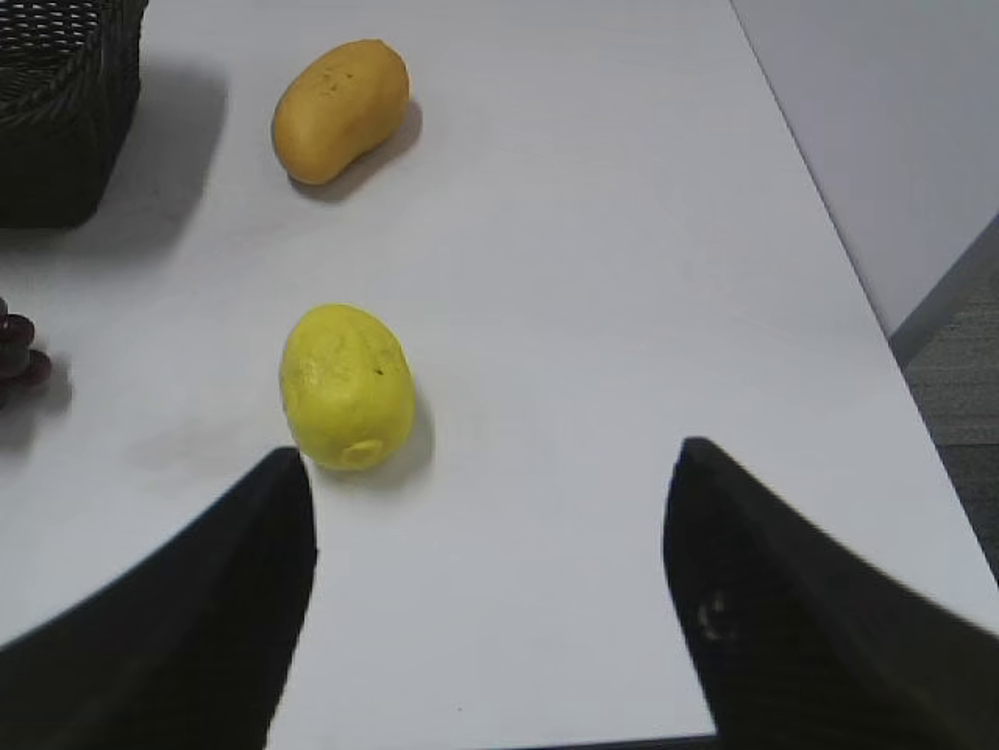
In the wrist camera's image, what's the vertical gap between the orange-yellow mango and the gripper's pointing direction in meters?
0.010 m up
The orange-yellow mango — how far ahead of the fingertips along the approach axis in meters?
0.383 m
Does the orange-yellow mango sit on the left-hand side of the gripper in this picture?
Yes
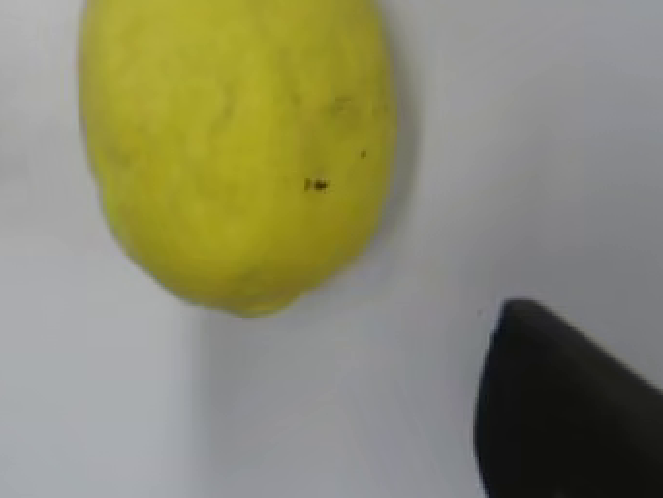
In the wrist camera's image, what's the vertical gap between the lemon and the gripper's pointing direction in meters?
0.023 m up
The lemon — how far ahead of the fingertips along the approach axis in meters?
0.051 m
